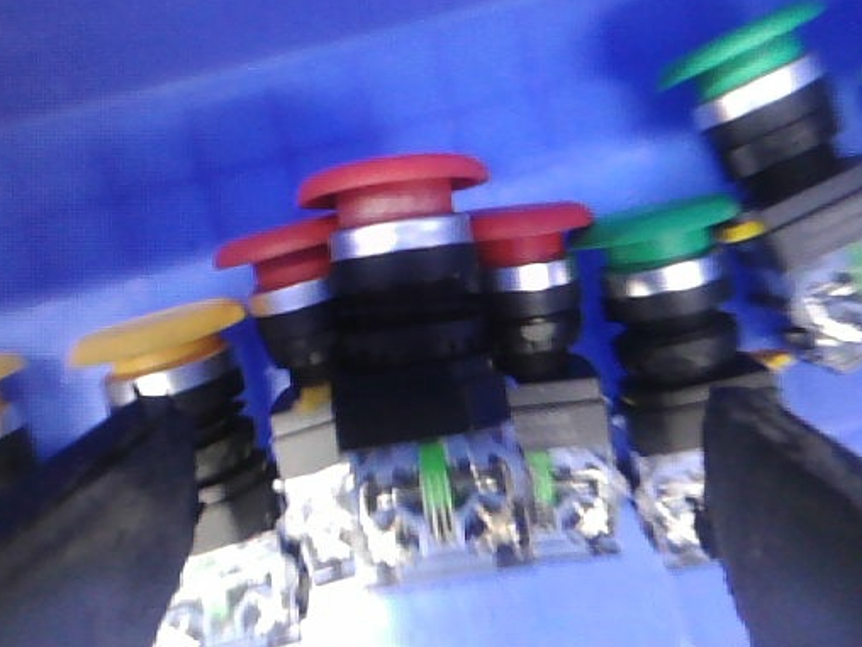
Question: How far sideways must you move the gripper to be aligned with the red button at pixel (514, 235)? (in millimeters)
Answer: right 17

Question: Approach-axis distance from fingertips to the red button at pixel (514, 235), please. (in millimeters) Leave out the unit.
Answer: 61

